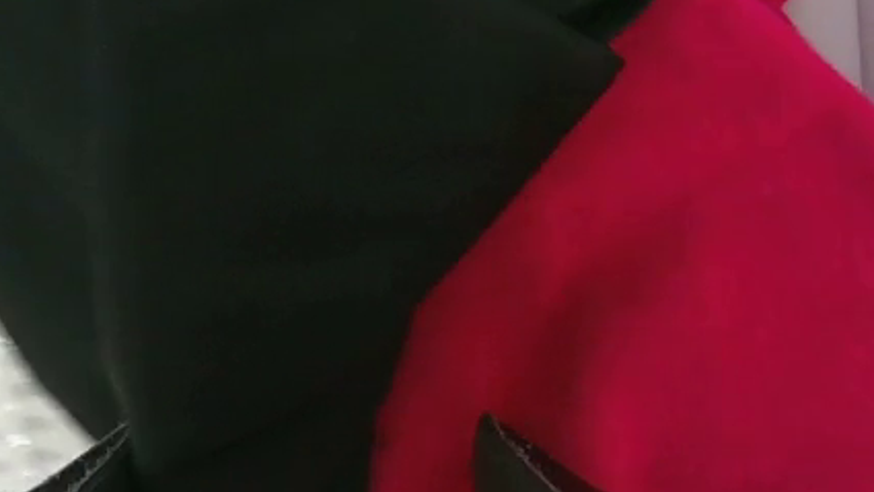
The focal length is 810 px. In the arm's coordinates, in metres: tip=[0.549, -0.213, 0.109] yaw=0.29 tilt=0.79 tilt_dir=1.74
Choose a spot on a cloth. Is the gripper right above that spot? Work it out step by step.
Cloth: pixel (722, 307)
Where the gripper would land: (312, 441)
Offset right in the image ≈ 0.067 m
Offset up in the image ≈ 0.026 m
Image right, in the arm's axes = (cos(yaw), sin(yaw)) = (cos(0.29), sin(0.29)) = (0.958, 0.286)
Image up, in the arm's axes = (-sin(yaw), cos(yaw)) = (-0.286, 0.958)
Move = offset right × image right + offset up × image up = 0.067 × (0.958, 0.286) + 0.026 × (-0.286, 0.958) = (0.057, 0.044) m
Goal = tip + move = (0.549, -0.213) + (0.057, 0.044) = (0.606, -0.169) m
Distance to move = √(0.057² + 0.044²) = 0.072 m
Lined up (within 0.02 m)? 0.072 ≥ 0.02, so no
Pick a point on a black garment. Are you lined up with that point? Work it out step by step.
Black garment: pixel (206, 122)
Where the gripper would land: (312, 441)
Offset right in the image ≈ -0.018 m
Offset up in the image ≈ 0.054 m
Image right, in the arm's axes = (cos(yaw), sin(yaw)) = (cos(0.29), sin(0.29)) = (0.958, 0.286)
Image up, in the arm's axes = (-sin(yaw), cos(yaw)) = (-0.286, 0.958)
Move = offset right × image right + offset up × image up = -0.018 × (0.958, 0.286) + 0.054 × (-0.286, 0.958) = (-0.033, 0.047) m
Goal = tip + move = (0.549, -0.213) + (-0.033, 0.047) = (0.516, -0.166) m
Distance to move = √((-0.033)² + 0.047²) = 0.057 m
Lined up (within 0.02 m)? 0.057 ≥ 0.02, so no
